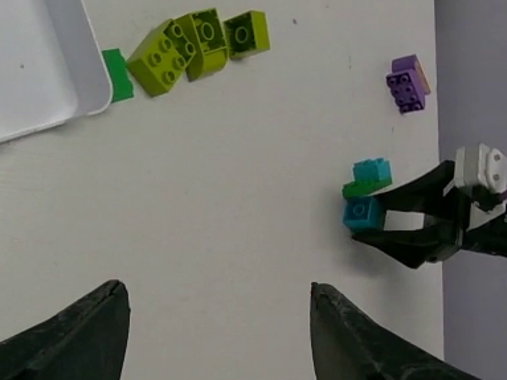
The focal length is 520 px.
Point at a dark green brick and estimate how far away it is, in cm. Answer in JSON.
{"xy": [117, 76], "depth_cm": 32.7}
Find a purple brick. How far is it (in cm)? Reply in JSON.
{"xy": [408, 86], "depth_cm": 68.1}
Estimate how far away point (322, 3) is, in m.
0.57
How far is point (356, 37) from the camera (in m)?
0.63
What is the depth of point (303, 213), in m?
0.53
